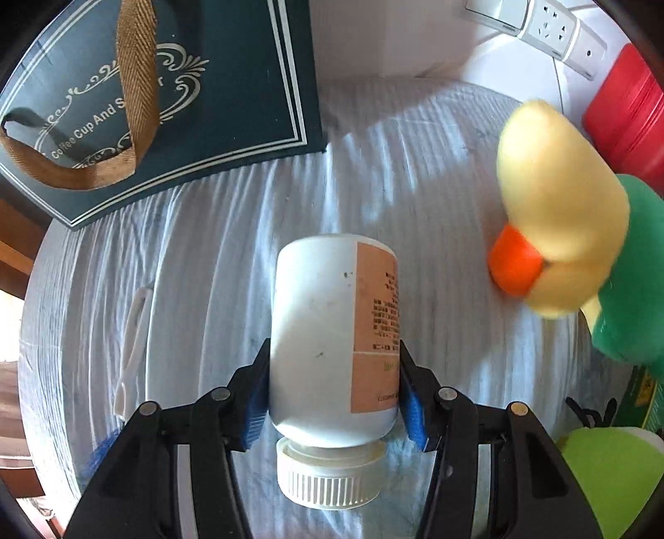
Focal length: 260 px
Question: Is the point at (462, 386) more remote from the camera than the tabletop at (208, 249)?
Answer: No

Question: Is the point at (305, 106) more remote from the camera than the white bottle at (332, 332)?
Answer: Yes

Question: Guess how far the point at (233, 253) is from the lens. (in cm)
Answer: 13.8 cm

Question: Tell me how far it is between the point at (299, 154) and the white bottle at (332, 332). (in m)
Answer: 0.132 m

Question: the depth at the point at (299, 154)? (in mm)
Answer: 159 mm

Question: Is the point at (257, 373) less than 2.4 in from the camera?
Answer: No

